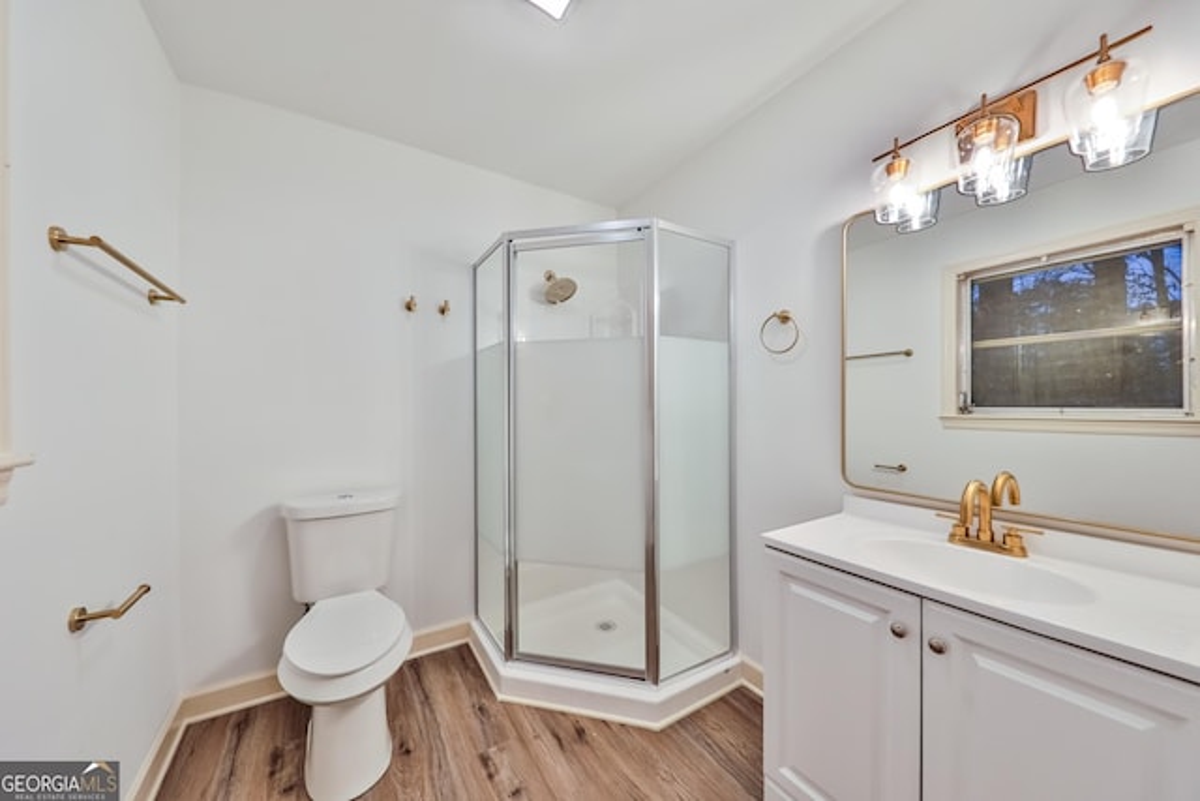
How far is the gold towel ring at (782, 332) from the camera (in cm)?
177.7
